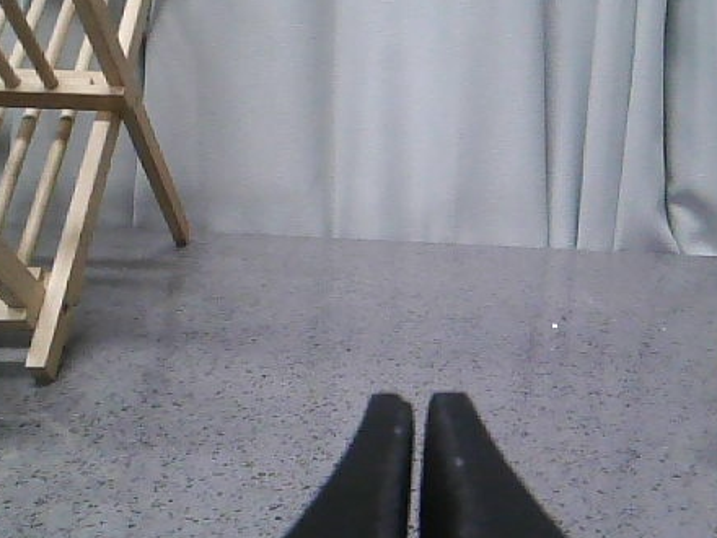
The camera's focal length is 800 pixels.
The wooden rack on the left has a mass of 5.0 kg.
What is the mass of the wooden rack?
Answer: 5.0 kg
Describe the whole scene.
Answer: The camera looks across a mostly empty, speckled grey surface towards a light grey-blue curtain hanging in folds. Part of a light wooden frame with slanted bars is in view on the left. Two dark gripper fingers reach in from the bottom edge.
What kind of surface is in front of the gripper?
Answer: A speckled grey surface
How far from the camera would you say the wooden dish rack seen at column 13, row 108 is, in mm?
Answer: 509
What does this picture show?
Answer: A wooden rack with slats stands at the left of a speckled grey surface, with a pale curtain behind it and dark gripper fingers at the bottom.
